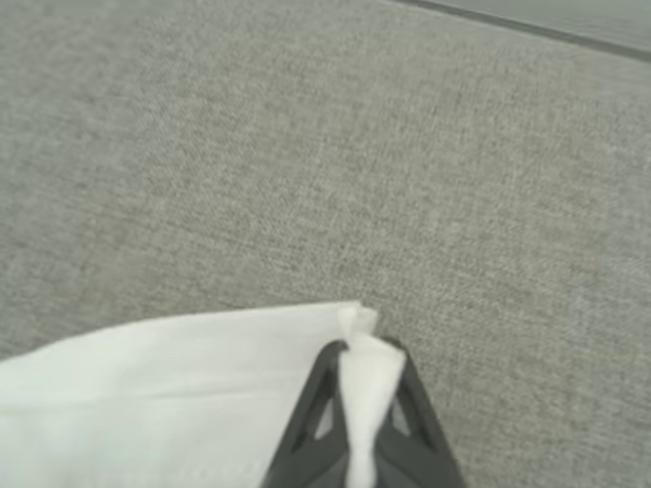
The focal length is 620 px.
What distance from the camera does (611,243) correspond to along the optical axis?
14.1 cm

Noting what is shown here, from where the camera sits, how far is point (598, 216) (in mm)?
144

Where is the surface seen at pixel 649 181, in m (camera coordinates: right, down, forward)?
(0.078, -0.015, 0.151)

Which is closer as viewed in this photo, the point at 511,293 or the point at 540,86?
the point at 511,293

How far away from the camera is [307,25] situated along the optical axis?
173 mm

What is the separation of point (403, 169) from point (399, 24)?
4.9 centimetres

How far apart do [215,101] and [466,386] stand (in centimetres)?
9.1

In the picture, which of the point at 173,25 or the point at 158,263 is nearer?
the point at 158,263

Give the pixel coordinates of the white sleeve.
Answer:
[34, 484]

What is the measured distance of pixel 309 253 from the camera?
13.6 centimetres

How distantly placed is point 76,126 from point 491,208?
9.9cm

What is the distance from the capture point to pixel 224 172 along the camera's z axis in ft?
0.478

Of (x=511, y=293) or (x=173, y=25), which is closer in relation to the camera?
(x=511, y=293)

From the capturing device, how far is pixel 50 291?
12.9 centimetres

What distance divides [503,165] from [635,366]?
0.055m

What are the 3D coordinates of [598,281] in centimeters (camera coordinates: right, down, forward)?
(6.0, 0.8, 13.6)

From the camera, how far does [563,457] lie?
0.381ft

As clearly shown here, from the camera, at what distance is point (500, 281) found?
0.135 m
